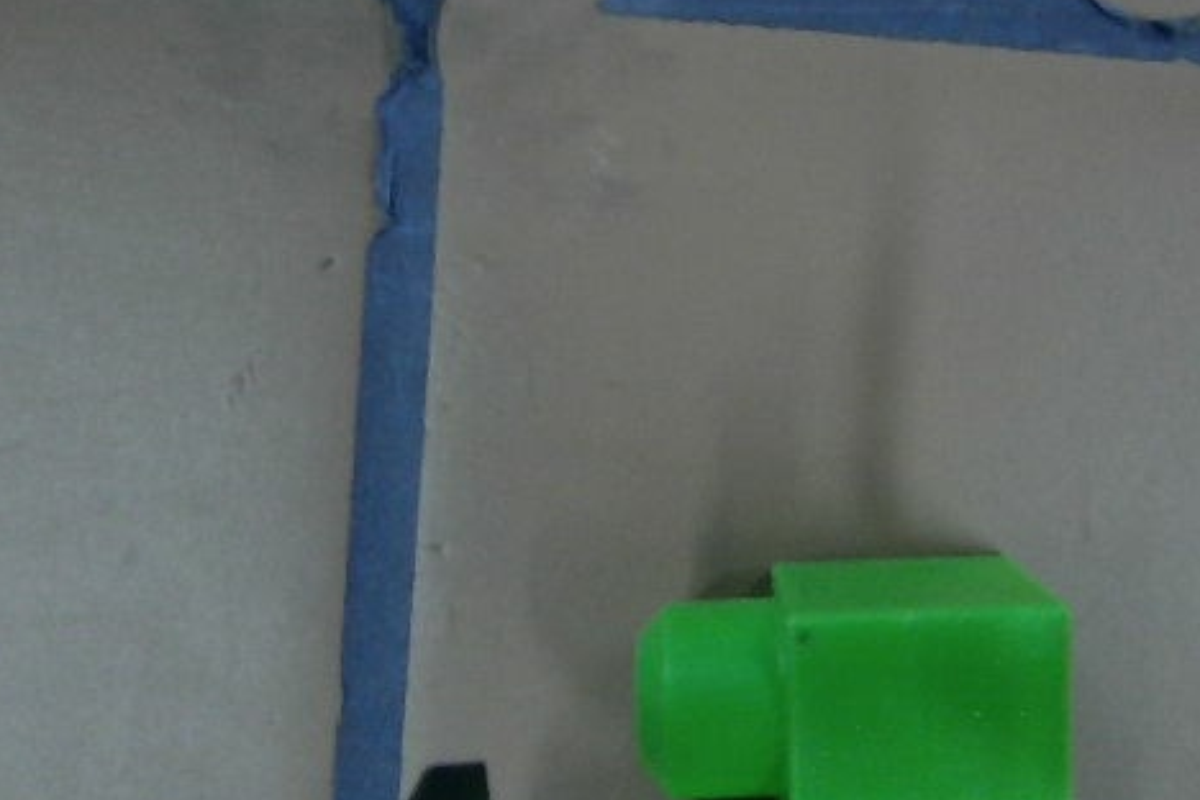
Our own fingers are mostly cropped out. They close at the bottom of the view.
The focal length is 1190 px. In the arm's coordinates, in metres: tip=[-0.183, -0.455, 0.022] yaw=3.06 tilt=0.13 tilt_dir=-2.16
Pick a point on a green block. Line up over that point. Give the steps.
Green block: at (883, 701)
Spot straight below the gripper: (846, 785)
Error right in the picture ≈ 0.004 m
Error up in the picture ≈ 0.012 m
Picture right, in the arm's axes = (cos(yaw), sin(yaw)) = (cos(3.06), sin(3.06)) = (-0.997, 0.082)
Picture up, in the arm's axes = (-sin(yaw), cos(yaw)) = (-0.082, -0.997)
Move = error right * picture right + error up * picture up = 0.004 * (-0.997, 0.082) + 0.012 * (-0.082, -0.997) = (-0.005, -0.012) m
New position = tip + move = (-0.183, -0.455) + (-0.005, -0.012) = (-0.188, -0.467) m
Length of the move = sqrt((-0.005)^2 + (-0.012)^2) = 0.013 m
Lined up before moving (within 0.02 m)? 0.013 < 0.02, so yes
